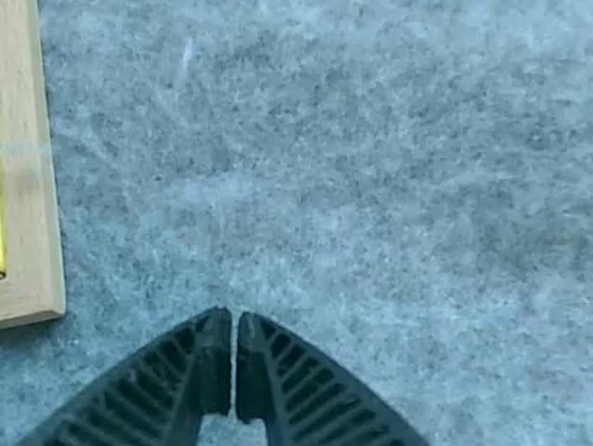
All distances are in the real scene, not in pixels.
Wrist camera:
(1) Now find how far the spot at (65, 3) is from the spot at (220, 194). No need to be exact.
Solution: 69 mm.
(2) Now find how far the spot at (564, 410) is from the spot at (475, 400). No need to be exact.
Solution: 19 mm.
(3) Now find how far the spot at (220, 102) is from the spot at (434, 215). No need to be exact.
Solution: 59 mm.
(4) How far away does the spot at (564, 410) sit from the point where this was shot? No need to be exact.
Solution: 142 mm.
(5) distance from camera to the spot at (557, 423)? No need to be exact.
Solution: 141 mm.
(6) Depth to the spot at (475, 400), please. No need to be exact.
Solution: 143 mm.
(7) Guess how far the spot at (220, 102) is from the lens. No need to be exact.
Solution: 160 mm.
